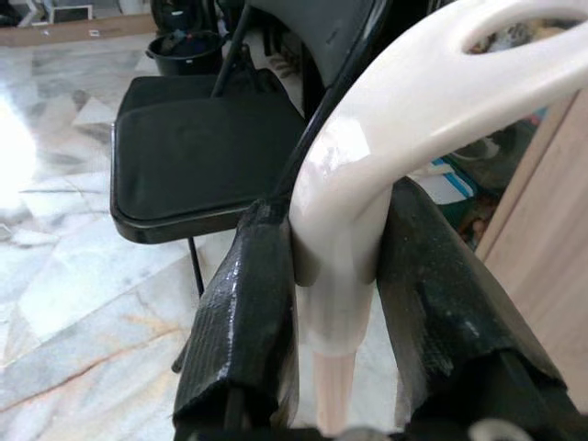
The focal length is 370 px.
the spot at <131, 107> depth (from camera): 114.4 centimeters
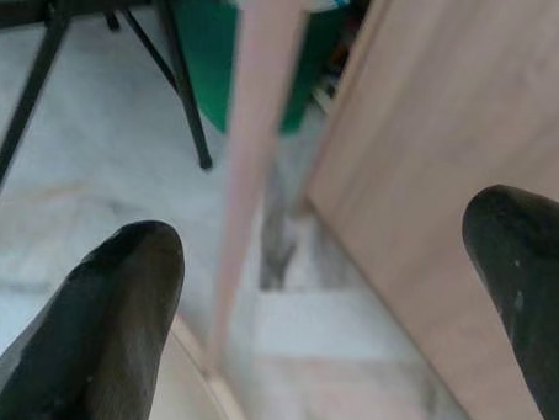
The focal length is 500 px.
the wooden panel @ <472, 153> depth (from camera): 54.1 centimeters
